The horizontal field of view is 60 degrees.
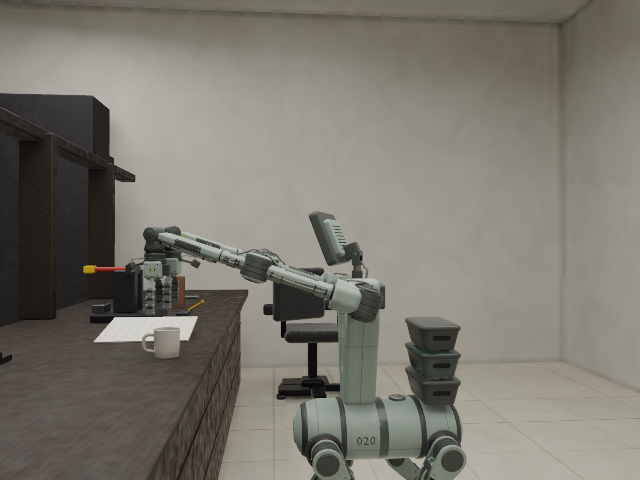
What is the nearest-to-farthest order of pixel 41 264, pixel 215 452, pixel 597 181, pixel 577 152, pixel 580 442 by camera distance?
pixel 215 452 < pixel 41 264 < pixel 580 442 < pixel 597 181 < pixel 577 152

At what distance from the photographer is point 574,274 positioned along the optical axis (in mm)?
5132

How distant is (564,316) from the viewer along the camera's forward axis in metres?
5.307

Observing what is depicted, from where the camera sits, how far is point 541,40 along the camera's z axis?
17.534ft

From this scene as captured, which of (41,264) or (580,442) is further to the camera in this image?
(580,442)

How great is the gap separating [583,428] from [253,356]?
2801mm

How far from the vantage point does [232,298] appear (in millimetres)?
3685

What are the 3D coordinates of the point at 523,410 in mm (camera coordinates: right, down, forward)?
(1399, 1172, 3783)

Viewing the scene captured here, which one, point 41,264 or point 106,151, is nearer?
point 41,264

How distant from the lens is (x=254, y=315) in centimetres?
508.4

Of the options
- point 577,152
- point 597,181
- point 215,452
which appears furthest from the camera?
point 577,152

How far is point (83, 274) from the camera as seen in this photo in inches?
174.11

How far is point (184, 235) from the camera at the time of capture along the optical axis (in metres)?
1.816

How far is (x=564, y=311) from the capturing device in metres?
5.307

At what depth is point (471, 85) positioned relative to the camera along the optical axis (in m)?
5.280

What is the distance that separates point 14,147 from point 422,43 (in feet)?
12.126

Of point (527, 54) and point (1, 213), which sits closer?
point (1, 213)

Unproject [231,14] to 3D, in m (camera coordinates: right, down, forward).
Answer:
(-0.818, -2.085, 5.087)

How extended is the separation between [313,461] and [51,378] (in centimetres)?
78.1

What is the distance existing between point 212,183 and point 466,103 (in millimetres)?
2529

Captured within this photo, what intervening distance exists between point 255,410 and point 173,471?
2451 mm

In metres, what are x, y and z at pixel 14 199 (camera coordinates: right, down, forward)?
(-2.433, -0.323, 4.381)

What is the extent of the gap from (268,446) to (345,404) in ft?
4.809
